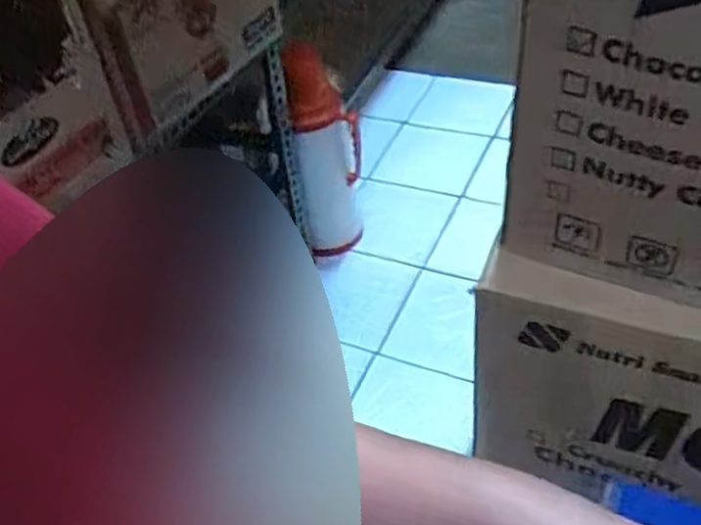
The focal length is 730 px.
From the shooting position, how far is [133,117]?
76.2 cm

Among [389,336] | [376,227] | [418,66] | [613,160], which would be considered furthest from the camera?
[418,66]

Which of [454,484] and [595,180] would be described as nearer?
[454,484]

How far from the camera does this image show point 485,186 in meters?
1.42

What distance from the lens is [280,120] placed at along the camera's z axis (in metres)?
1.11

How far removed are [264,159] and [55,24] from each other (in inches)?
21.26

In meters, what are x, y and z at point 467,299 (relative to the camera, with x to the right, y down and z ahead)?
(0.188, 0.059, 1.181)

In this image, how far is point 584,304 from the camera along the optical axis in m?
0.76

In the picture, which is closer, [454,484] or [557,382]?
[454,484]

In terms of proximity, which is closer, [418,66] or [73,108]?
[73,108]

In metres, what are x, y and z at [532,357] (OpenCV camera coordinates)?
(0.191, 0.099, 0.772)

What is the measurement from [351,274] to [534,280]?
22.25 inches

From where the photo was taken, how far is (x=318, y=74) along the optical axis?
3.680 ft

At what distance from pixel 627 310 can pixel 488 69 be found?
86.7 centimetres

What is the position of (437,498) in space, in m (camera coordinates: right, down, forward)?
(0.043, 0.116, 0.360)

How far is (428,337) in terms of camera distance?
1167 millimetres

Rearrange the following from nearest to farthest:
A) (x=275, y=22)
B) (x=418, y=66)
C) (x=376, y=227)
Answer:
1. (x=275, y=22)
2. (x=376, y=227)
3. (x=418, y=66)

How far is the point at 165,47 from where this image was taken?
32.33 inches

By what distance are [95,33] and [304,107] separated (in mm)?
513

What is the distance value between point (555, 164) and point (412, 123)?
904 millimetres

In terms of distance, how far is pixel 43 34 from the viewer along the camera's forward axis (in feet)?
2.13

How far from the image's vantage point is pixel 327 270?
1.33 m

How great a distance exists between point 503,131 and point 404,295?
1.312ft
